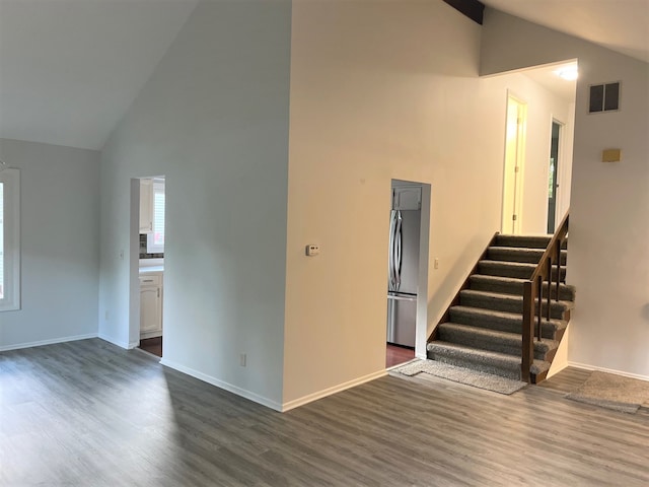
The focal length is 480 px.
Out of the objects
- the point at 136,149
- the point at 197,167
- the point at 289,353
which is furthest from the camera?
the point at 136,149

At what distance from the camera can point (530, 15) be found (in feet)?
16.6

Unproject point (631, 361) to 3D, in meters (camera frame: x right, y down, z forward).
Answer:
(3.14, 1.21, 4.91)

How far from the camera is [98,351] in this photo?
5379 mm

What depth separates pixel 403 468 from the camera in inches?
116

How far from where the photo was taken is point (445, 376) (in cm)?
471

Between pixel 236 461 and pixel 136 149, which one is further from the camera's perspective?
pixel 136 149

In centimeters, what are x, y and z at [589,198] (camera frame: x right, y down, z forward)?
(282, -48, 511)

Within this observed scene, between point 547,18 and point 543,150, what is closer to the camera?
point 547,18

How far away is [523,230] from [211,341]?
16.2 ft

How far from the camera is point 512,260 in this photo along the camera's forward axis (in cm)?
601

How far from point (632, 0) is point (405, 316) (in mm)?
3701

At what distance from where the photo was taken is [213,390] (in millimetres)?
4211

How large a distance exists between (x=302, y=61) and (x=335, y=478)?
2937 mm

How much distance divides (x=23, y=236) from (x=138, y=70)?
230 centimetres

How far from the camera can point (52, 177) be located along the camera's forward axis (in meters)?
5.60

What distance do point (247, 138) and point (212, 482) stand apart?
2562mm

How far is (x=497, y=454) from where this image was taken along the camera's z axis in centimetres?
316

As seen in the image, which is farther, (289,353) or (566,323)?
(566,323)

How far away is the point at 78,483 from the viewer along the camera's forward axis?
8.91 ft

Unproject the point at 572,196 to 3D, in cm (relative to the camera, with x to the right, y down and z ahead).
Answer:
(269, -51, 520)

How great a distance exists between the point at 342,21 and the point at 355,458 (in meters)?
3.36

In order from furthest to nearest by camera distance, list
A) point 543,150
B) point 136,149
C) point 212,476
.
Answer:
point 543,150 > point 136,149 > point 212,476
